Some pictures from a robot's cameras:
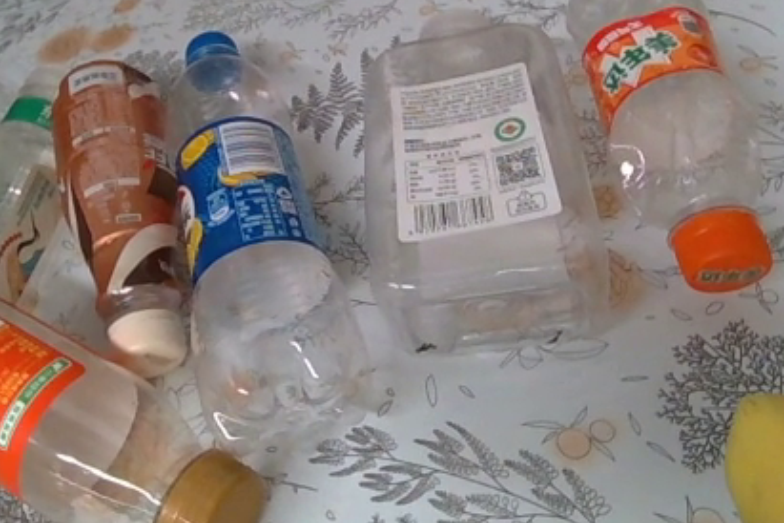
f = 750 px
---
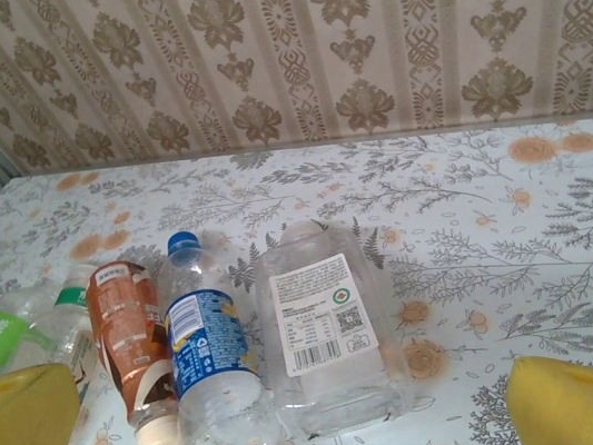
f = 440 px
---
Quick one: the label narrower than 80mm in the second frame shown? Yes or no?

Yes.

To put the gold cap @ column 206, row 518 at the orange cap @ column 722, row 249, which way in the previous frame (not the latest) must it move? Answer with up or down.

up

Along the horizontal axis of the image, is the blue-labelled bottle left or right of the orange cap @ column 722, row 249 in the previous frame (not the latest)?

left

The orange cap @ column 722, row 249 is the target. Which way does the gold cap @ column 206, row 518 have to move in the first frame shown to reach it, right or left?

right

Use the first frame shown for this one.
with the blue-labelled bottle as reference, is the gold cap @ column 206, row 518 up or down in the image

down

